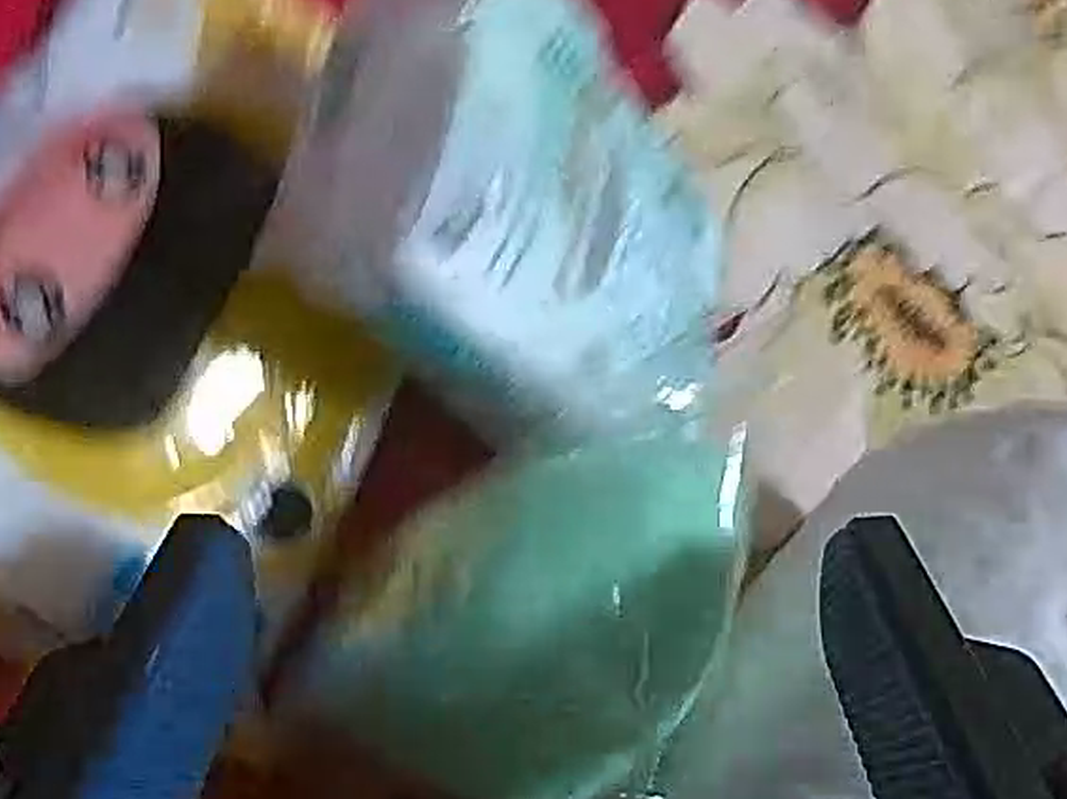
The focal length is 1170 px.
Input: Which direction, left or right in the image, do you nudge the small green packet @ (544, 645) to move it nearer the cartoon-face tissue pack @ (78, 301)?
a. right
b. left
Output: b
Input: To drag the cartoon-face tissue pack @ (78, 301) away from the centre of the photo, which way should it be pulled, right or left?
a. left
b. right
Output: a
